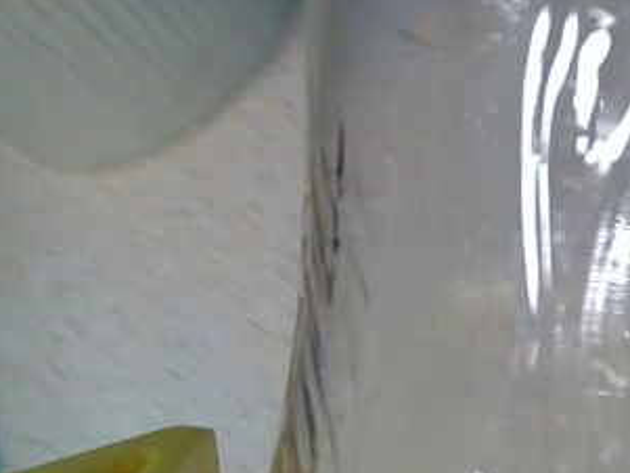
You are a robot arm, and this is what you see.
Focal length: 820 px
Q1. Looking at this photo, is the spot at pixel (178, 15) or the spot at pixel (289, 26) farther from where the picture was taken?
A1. I'd go with the spot at pixel (289, 26).

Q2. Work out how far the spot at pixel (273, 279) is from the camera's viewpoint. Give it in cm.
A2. About 39.0cm.

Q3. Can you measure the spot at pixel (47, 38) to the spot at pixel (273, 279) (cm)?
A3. Around 15.3cm, point to point.

